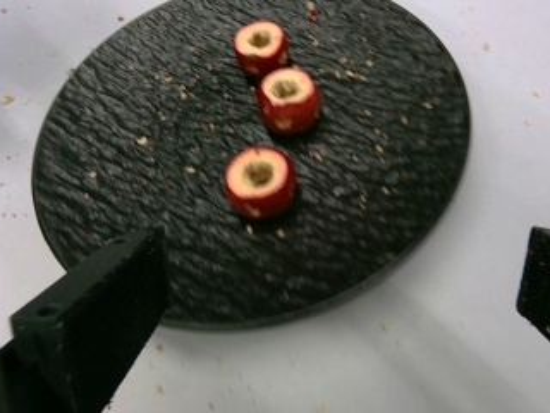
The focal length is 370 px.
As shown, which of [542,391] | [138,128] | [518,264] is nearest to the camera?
[542,391]

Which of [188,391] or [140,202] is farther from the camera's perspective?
[140,202]

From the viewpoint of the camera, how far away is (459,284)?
0.149 m

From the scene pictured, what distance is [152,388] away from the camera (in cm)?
15.4

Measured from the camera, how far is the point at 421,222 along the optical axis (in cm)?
14.3

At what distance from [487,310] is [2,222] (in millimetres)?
238

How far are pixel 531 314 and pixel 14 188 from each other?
24.5 centimetres

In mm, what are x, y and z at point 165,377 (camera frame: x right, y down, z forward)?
(-43, 69, 154)

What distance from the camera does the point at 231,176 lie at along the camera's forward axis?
0.160 metres

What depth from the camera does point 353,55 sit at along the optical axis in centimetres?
20.1

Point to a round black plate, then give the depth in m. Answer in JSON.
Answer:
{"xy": [160, 112], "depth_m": 0.210}

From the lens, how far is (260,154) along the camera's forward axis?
0.162m

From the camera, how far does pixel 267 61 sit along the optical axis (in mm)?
194

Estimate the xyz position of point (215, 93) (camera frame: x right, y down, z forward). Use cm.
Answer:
(-3.2, -6.3, 21.1)

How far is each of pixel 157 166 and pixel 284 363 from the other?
0.370 feet

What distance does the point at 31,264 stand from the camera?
0.628ft

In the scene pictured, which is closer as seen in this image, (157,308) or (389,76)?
(157,308)

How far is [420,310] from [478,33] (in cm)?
17.0
